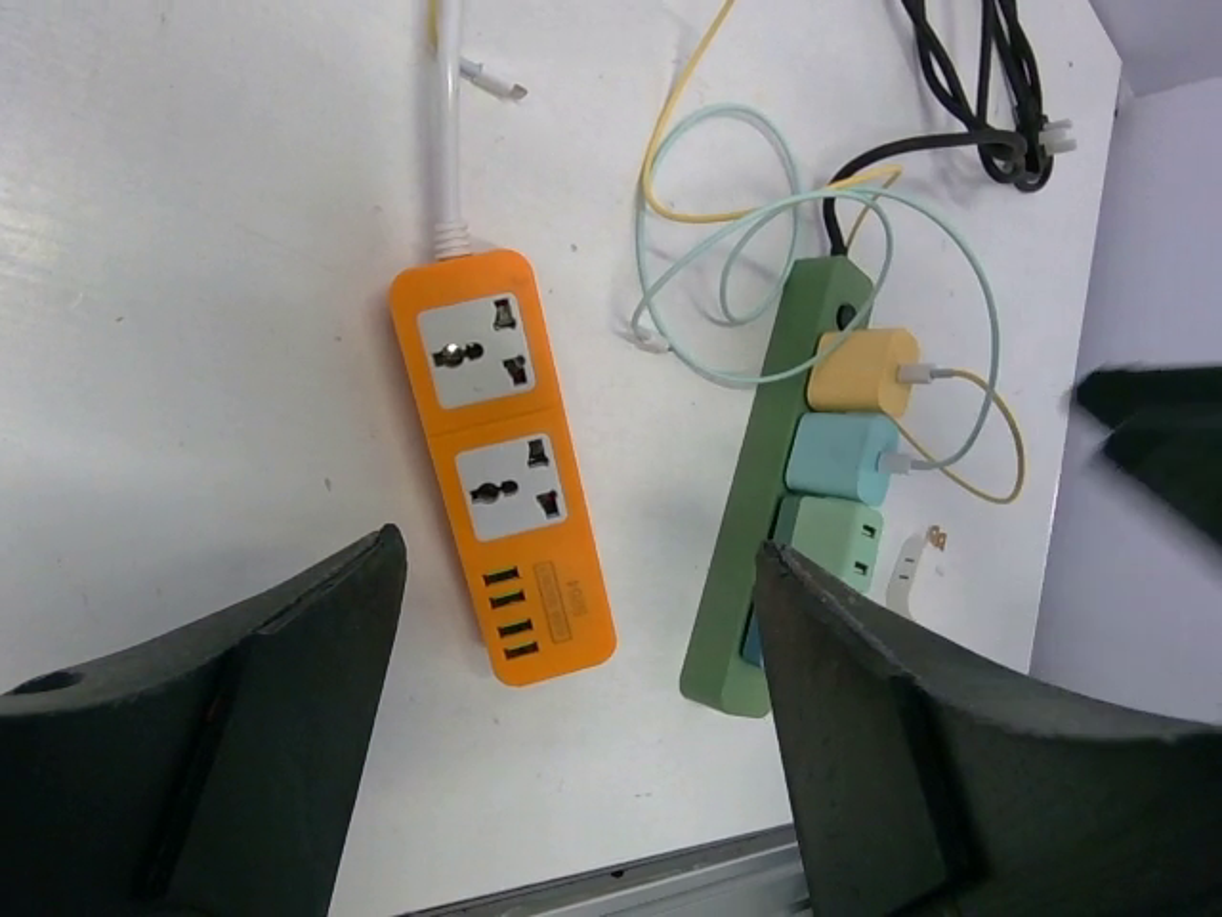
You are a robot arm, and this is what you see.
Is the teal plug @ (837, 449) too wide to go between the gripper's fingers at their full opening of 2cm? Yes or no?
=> Yes
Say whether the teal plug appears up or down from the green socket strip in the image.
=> up
